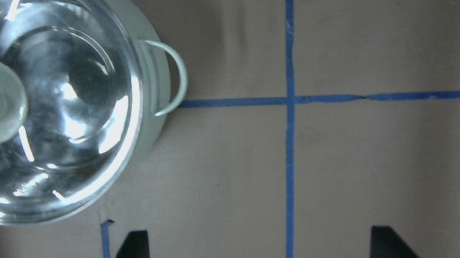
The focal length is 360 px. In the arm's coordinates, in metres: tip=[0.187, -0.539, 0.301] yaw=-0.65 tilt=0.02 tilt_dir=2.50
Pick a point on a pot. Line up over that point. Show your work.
Pot: pixel (74, 81)
Going straight down, the gripper lands at: (244, 129)
Offset right in the image: about -0.191 m
Offset up in the image: about 0.066 m
Image right, in the arm's axes = (cos(yaw), sin(yaw)) = (cos(-0.65), sin(-0.65)) = (0.796, -0.605)
Image up, in the arm's axes = (-sin(yaw), cos(yaw)) = (0.605, 0.796)
Move = offset right * image right + offset up * image up = -0.191 * (0.796, -0.605) + 0.066 * (0.605, 0.796) = (-0.112, 0.168) m
Target = tip + move = (0.187, -0.539) + (-0.112, 0.168) = (0.075, -0.371) m
Length of the move = sqrt((-0.112)^2 + 0.168^2) = 0.202 m
Lined up to begin with (within 0.02 m)? 0.202 >= 0.02, so no
